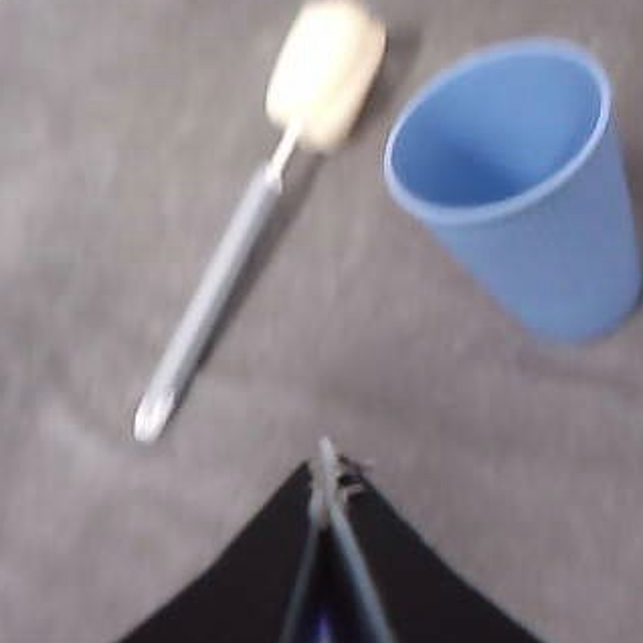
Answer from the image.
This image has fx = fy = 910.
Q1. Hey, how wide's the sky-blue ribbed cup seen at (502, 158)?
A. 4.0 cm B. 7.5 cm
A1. B

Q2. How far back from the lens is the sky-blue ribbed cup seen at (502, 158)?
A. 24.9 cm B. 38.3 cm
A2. B

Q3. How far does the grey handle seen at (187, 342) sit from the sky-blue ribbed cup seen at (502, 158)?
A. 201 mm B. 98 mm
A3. A

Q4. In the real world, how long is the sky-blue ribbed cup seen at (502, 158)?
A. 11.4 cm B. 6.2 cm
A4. A

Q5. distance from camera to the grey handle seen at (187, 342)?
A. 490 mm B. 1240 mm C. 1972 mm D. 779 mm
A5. A

